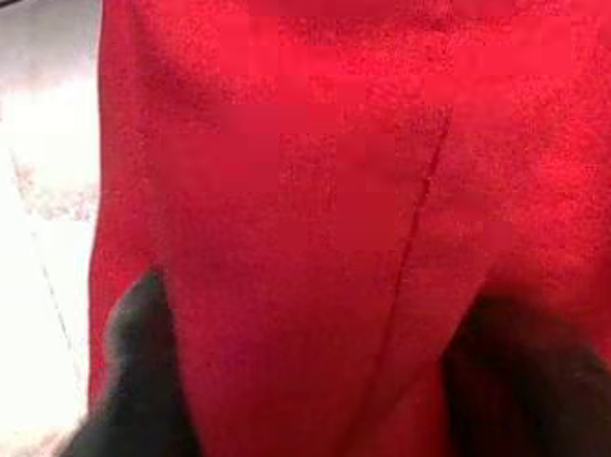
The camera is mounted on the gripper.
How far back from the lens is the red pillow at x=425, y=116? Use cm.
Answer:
6 cm
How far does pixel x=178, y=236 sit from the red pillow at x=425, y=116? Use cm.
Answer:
2 cm
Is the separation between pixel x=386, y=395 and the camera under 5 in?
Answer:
yes
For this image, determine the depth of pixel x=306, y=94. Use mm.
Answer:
60 mm
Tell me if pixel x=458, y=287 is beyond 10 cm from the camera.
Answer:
no
